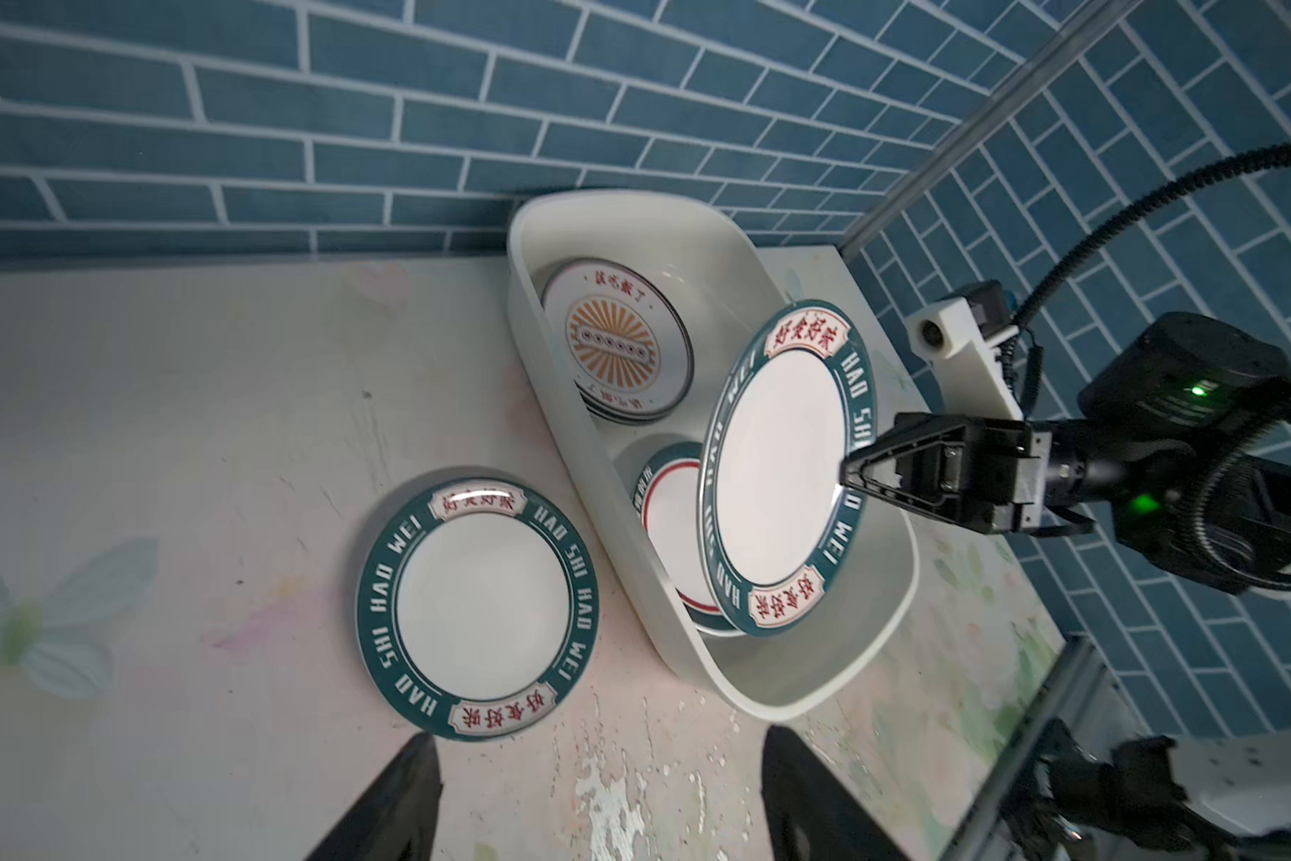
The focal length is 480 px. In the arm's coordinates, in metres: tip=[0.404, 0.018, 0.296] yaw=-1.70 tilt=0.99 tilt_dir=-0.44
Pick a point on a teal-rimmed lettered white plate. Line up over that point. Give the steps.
Teal-rimmed lettered white plate: at (475, 611)
Going straight down, the gripper lands at: (412, 735)
Error right in the image: about 0.032 m
Error up in the image: about 0.077 m
Image right, in the arm's axes = (cos(yaw), sin(yaw)) = (cos(-1.70), sin(-1.70)) = (-0.129, -0.992)
Image up, in the arm's axes = (-sin(yaw), cos(yaw)) = (0.992, -0.129)
Move = error right * image right + error up * image up = 0.032 * (-0.129, -0.992) + 0.077 * (0.992, -0.129) = (0.072, -0.042) m
Target = tip + move = (0.404, 0.018) + (0.072, -0.042) = (0.476, -0.024) m
Length of the move = sqrt(0.072^2 + (-0.042)^2) = 0.083 m
Lined up to begin with (within 0.02 m)? 0.083 >= 0.02, so no
